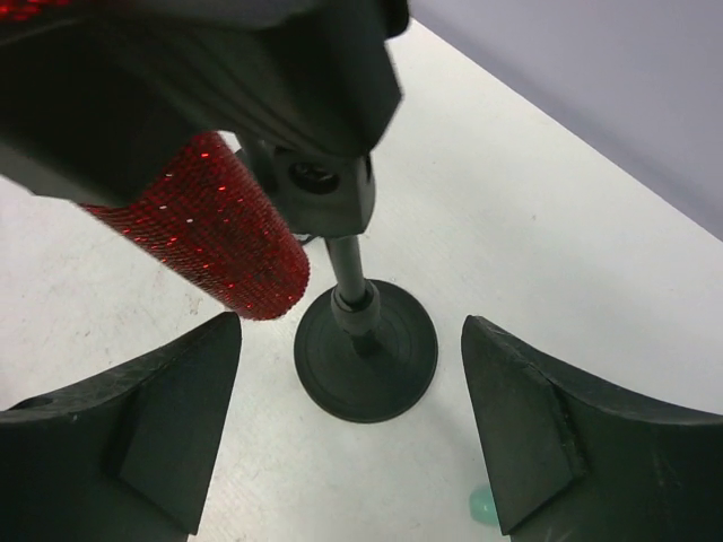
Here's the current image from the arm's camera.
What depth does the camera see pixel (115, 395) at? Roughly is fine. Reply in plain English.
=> The distance between the lens and pixel (115, 395) is 3 inches.
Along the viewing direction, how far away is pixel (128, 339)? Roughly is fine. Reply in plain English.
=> Relative to the camera, pixel (128, 339) sits at a depth of 14 inches.
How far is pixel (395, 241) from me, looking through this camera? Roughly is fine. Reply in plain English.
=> Measured from the camera, pixel (395, 241) is 15 inches away.
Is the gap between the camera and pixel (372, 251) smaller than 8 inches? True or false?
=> False.
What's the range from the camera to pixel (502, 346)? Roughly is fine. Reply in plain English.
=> Along the camera's viewing axis, pixel (502, 346) is 4 inches out.
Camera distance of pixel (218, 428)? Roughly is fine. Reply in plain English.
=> From the viewpoint of this photo, pixel (218, 428) is 5 inches away.
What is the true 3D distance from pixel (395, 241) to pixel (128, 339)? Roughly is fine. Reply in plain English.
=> Pixel (395, 241) and pixel (128, 339) sit about 9 inches from each other.
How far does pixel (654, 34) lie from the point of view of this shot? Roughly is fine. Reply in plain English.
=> Pixel (654, 34) appears at a camera distance of 12 inches.
